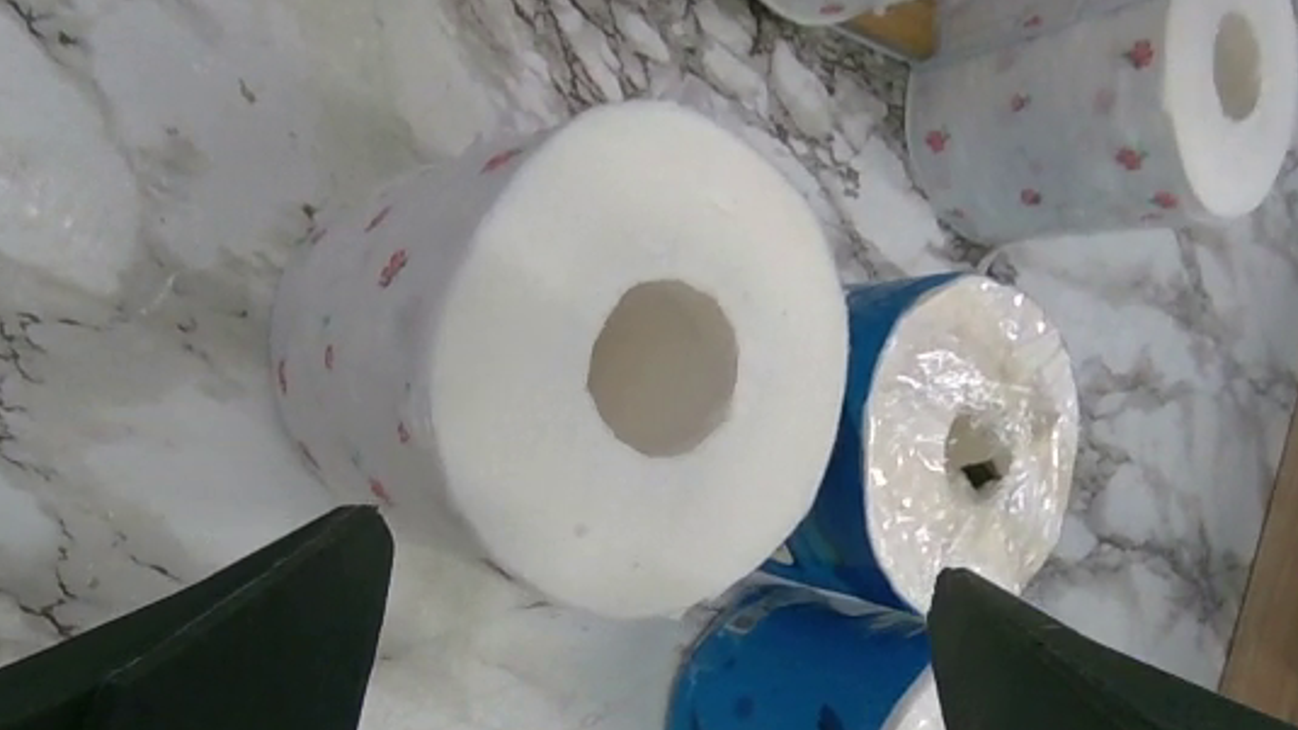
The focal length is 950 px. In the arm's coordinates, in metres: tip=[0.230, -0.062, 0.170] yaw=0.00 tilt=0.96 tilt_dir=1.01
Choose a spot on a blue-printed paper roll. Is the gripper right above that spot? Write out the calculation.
Blue-printed paper roll: pixel (957, 442)
Where the gripper would land: (504, 546)
Error right in the picture: about 0.154 m
Error up in the picture: about 0.013 m
Picture right, in the arm's axes = (cos(yaw), sin(yaw)) = (cos(0.00), sin(0.00)) = (1.000, 0.000)
Picture up, in the arm's axes = (-sin(yaw), cos(yaw)) = (0.000, 1.000)
Move = error right * picture right + error up * picture up = 0.154 * (1.000, 0.000) + 0.013 * (0.000, 1.000) = (0.154, 0.013) m
Goal = tip + move = (0.230, -0.062) + (0.154, 0.013) = (0.384, -0.049) m
Length of the move = sqrt(0.154^2 + 0.013^2) = 0.155 m
Lined up (within 0.02 m)? 0.155 >= 0.02, so no
